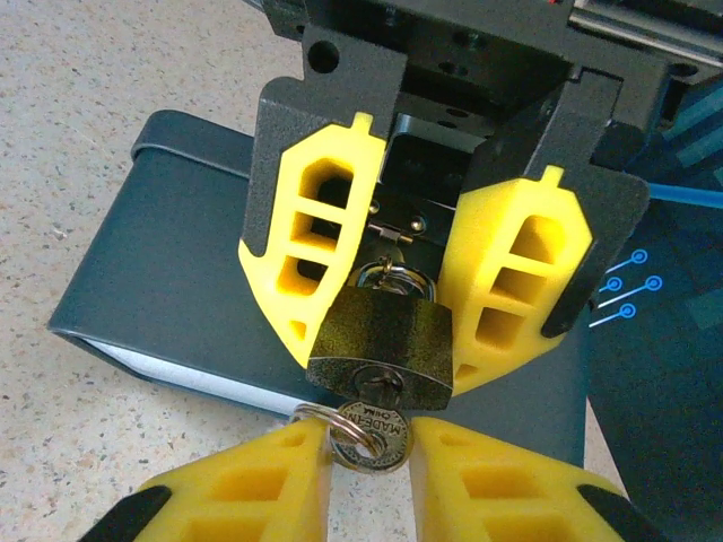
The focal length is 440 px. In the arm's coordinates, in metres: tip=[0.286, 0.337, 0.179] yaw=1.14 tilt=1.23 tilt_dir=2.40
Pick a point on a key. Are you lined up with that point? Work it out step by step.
Key: at (381, 434)
Going straight down, the gripper lands at: (369, 439)
Offset right in the image ~ -0.001 m
Offset up in the image ~ 0.000 m
Image right, in the arm's axes = (cos(yaw), sin(yaw)) = (cos(1.14), sin(1.14)) = (0.418, 0.909)
Image up, in the arm's axes = (-sin(yaw), cos(yaw)) = (-0.909, 0.418)
Move = offset right * image right + offset up * image up = -0.001 * (0.418, 0.909) + 0.000 * (-0.909, 0.418) = (0.000, -0.001) m
Goal = tip + move = (0.286, 0.337) + (0.000, -0.001) = (0.286, 0.336) m
Length of the move = sqrt(0.000**2 + (-0.001)**2) = 0.001 m
Lined up (within 0.02 m)? 0.001 < 0.02, so yes
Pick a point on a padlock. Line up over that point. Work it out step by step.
Padlock: at (379, 344)
Going straight down, the gripper lands at: (369, 439)
Offset right in the image ~ -0.007 m (measured parallel to the ground, though from here the point appears right of the landing spot)
Offset up in the image ~ 0.015 m
Image right, in the arm's axes = (cos(yaw), sin(yaw)) = (cos(1.14), sin(1.14)) = (0.418, 0.909)
Image up, in the arm's axes = (-sin(yaw), cos(yaw)) = (-0.909, 0.418)
Move = offset right * image right + offset up * image up = -0.007 * (0.418, 0.909) + 0.015 * (-0.909, 0.418) = (-0.017, 0.000) m
Goal = tip + move = (0.286, 0.337) + (-0.017, 0.000) = (0.269, 0.337) m
Length of the move = sqrt((-0.017)**2 + 0.000**2) = 0.017 m
Lined up before the move (within 0.02 m)? 0.017 < 0.02, so yes
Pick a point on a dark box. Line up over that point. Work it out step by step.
Dark box: at (171, 260)
Going straight down, the gripper lands at: (369, 439)
Offset right in the image ~ -0.042 m
Offset up in the image ~ 0.050 m
Image right, in the arm's axes = (cos(yaw), sin(yaw)) = (cos(1.14), sin(1.14)) = (0.418, 0.909)
Image up, in the arm's axes = (-sin(yaw), cos(yaw)) = (-0.909, 0.418)
Move = offset right * image right + offset up * image up = -0.042 * (0.418, 0.909) + 0.050 * (-0.909, 0.418) = (-0.063, -0.017) m
Goal = tip + move = (0.286, 0.337) + (-0.063, -0.017) = (0.223, 0.320) m
Length of the move = sqrt((-0.063)**2 + (-0.017)**2) = 0.065 m
Lined up before the move (within 0.02 m)? 0.065 >= 0.02, so no
